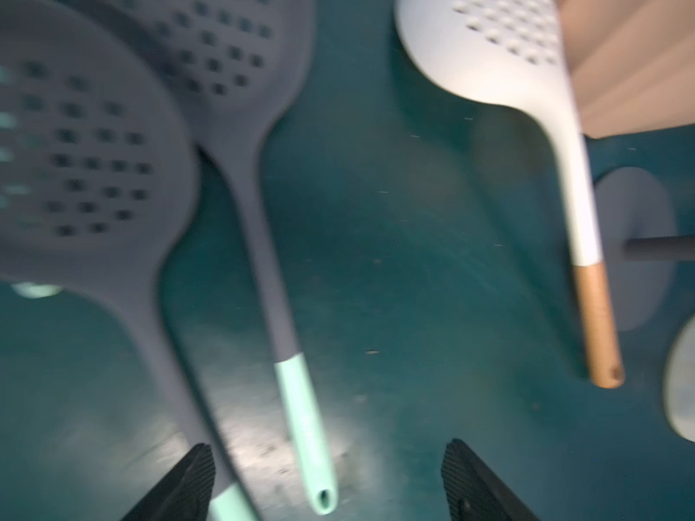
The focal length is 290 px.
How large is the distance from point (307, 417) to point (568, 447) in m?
0.253

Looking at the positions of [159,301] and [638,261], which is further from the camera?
[638,261]

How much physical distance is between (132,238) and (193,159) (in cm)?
4.9

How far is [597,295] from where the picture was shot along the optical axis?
22.9 centimetres

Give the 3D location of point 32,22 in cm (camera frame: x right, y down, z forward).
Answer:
(-11.3, -8.0, 10.3)

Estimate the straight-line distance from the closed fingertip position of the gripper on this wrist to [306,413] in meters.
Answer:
0.086

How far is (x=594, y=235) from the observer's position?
0.214 meters

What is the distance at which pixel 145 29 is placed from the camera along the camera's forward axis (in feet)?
0.427

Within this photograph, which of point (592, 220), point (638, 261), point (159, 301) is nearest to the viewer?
point (159, 301)

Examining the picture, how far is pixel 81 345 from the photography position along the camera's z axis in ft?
0.459

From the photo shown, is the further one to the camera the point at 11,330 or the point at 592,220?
the point at 592,220

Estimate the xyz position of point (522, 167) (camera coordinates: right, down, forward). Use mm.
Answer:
(134, -66, 243)

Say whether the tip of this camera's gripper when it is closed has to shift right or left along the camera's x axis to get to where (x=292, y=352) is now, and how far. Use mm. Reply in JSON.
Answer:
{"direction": "left", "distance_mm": 26}

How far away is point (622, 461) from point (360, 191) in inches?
14.15

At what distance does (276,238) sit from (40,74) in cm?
11.4

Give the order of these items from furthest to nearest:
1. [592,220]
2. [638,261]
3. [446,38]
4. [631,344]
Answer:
[631,344]
[638,261]
[592,220]
[446,38]

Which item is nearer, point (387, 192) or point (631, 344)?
point (387, 192)

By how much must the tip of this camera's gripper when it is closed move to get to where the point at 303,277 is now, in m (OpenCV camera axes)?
(-0.022, -0.047, 0.091)

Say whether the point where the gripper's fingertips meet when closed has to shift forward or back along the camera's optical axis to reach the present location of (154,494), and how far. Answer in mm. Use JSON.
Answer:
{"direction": "back", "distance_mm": 25}

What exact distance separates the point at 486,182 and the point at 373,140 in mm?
94

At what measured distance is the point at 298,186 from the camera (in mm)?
181

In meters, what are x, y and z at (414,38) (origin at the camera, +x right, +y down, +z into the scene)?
(0.037, -0.119, 0.182)

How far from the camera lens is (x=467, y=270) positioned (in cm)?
22.5

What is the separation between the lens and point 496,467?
9.34 inches

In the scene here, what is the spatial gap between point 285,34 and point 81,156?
11.1 centimetres

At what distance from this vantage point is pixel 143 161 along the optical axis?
0.138 meters

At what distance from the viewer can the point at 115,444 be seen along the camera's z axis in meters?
0.143
